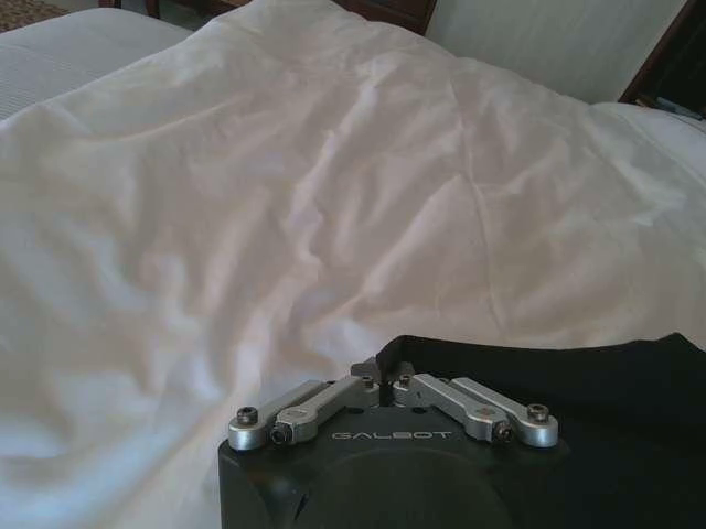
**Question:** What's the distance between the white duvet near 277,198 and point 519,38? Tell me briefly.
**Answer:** Around 306 cm, point to point.

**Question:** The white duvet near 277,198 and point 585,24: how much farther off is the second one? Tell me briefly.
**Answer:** Point 585,24 sits 235 cm further back.

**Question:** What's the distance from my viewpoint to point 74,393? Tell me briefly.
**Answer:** Roughly 23 cm.

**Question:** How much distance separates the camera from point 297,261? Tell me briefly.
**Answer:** Somewhere near 37 cm.

